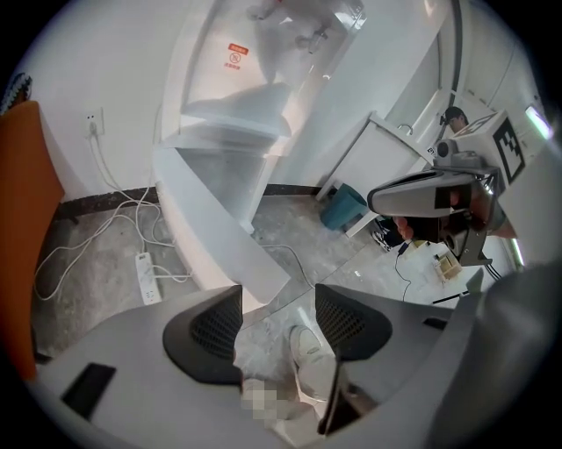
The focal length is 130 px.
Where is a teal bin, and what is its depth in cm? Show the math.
Location: (342, 206)
Edge pixels: (330, 200), (353, 219)
Apparent size = √((353 − 330)² + (219 − 200)²) = 30 px
True size ≈ 19.2 cm
Depth = focal length × true size / apparent size = 130 × 19.2 / 30 = 83.2 cm
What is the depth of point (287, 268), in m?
0.575
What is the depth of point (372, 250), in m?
1.023
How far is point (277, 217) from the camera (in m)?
0.776
